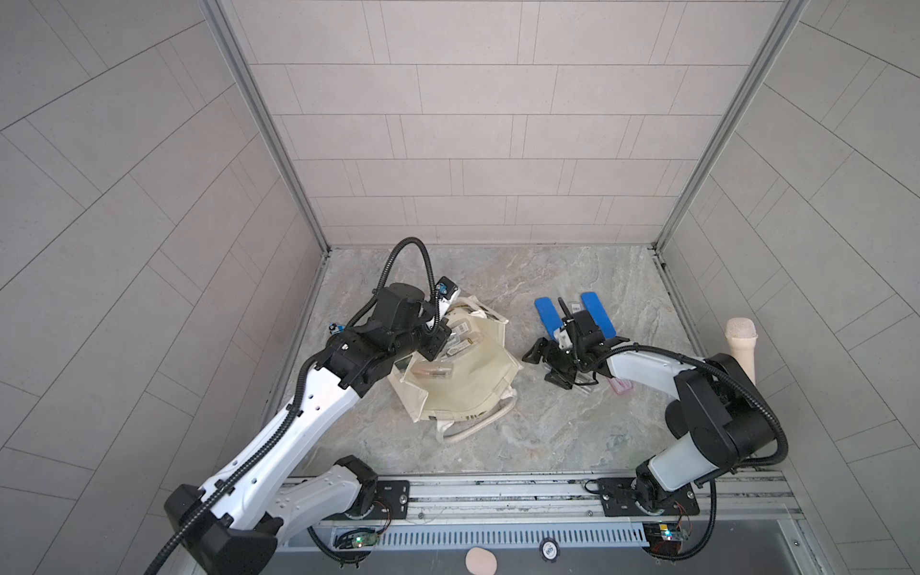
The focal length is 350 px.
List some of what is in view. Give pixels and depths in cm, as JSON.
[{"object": "pink plastic case", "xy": [618, 385], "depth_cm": 88.1}, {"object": "clear case with pink compass", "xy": [422, 370], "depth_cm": 88.2}, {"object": "cream canvas tote bag", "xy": [468, 388], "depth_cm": 83.2}, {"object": "round black white button", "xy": [547, 547], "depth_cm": 68.2}, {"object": "beige microphone on stand", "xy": [741, 333], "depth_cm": 64.0}, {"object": "aluminium rail frame", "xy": [557, 512], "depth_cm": 72.5}]
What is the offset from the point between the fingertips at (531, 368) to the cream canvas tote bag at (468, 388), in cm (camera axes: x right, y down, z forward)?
-15.8, 2.9, -6.9
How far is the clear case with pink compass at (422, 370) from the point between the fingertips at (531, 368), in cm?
27.7
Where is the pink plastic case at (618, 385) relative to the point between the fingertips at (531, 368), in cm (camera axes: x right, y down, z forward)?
21.5, 3.8, -2.0
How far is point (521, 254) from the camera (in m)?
1.195
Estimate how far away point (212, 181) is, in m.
0.746
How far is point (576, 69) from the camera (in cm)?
82.9
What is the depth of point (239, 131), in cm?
83.6
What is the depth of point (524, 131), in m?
0.944
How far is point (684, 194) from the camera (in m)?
1.074
